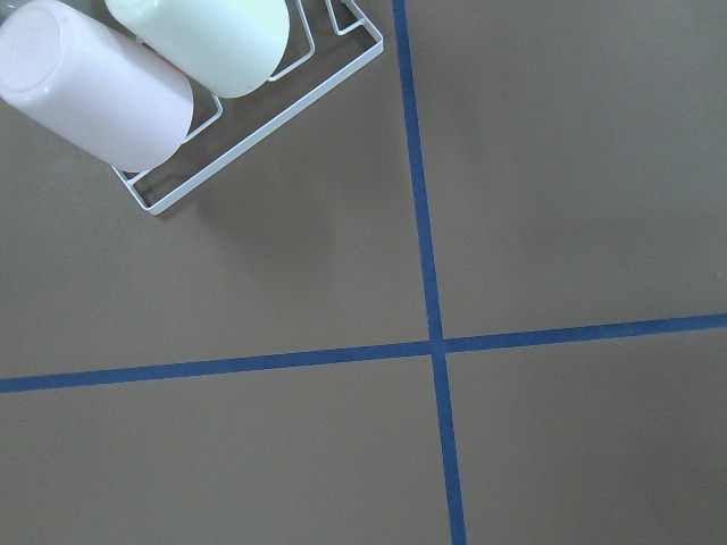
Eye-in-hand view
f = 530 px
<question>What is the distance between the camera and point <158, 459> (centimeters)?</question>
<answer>38.1 centimeters or so.</answer>
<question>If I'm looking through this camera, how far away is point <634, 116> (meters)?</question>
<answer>It's roughly 0.405 meters from the lens.</answer>
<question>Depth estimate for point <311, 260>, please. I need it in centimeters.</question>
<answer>The camera is 39.8 centimeters from point <311, 260>.</answer>
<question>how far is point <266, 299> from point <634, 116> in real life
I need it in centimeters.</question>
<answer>Approximately 31.4 centimeters.</answer>
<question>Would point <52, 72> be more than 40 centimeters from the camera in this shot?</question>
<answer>No</answer>
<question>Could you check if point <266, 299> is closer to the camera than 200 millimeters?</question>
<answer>No</answer>
